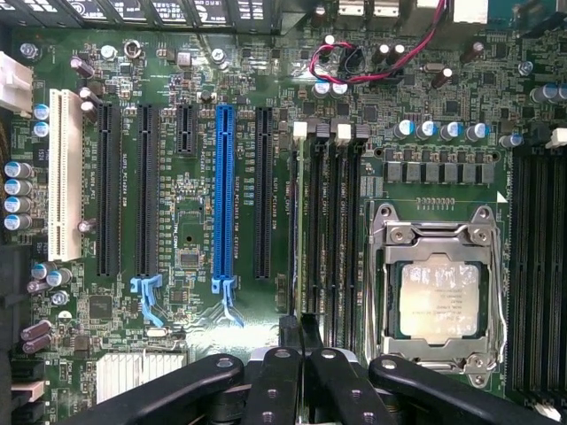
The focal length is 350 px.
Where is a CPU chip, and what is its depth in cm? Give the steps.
Pixel: (438, 302)
Opposite edges: (438, 254), (438, 343)
Apparent size = 343 − 254 = 89 px
Physical size ≈ 4.9 cm
Depth = focal length × physical size ÷ apparent size = 350 × 4.9 ÷ 89 = 19.3 cm
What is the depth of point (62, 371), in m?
0.187
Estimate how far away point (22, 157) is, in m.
0.184
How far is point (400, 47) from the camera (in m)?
0.180
